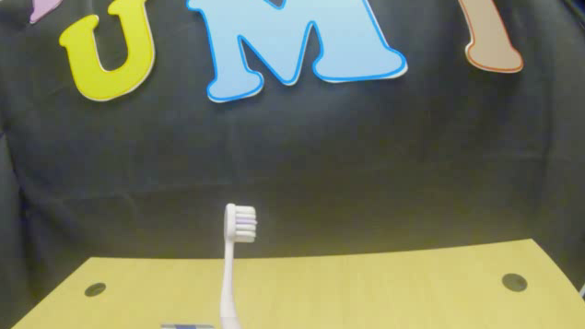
range to the spot at 216,6: 49 centimetres
farther item, the spot at 22,199 vs the spot at 321,113: the spot at 22,199
camera-to-spot at 423,135 distance: 48 centimetres
the spot at 193,270 distance from viewpoint: 55 centimetres
the spot at 390,264 depth from viewpoint: 51 centimetres
